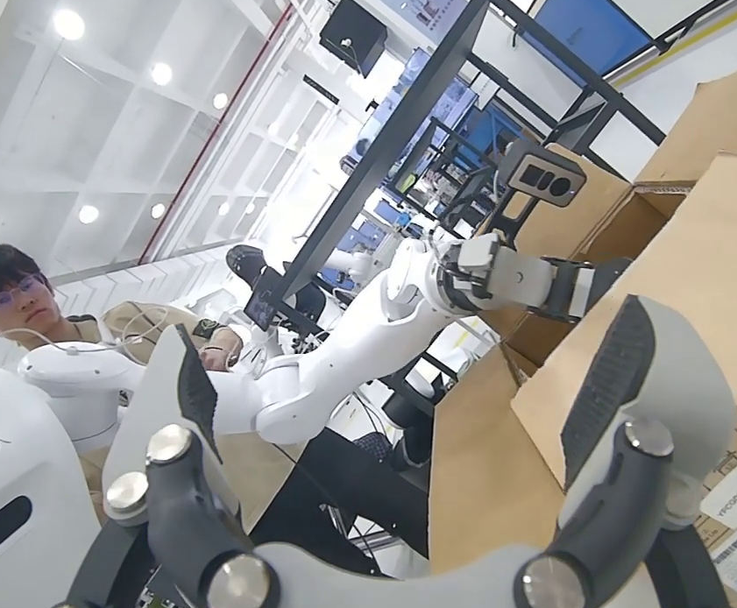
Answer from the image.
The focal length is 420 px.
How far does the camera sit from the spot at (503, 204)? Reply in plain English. The range from the camera to the spot at (503, 204) is 36.8 cm.
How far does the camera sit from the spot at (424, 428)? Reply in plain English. The range from the camera to the spot at (424, 428) is 148.3 cm.
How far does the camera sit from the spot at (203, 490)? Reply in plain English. The range from the camera to the spot at (203, 490) is 7.8 cm.
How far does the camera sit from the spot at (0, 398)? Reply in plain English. The range from the camera to the spot at (0, 398) is 39.9 cm.
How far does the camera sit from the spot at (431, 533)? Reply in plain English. The range from the camera to the spot at (431, 533) is 34.8 cm.
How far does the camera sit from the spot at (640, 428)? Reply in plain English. The range from the camera to the spot at (640, 428) is 6.8 cm.
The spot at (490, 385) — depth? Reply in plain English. Along the camera's viewing axis, the spot at (490, 385) is 43.7 cm out.
